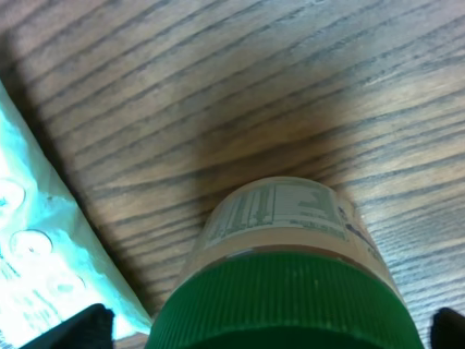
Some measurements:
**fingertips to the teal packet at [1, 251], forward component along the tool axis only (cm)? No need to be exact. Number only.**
3

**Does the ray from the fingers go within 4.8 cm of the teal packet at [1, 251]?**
No.

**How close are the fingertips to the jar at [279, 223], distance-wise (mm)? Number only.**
28

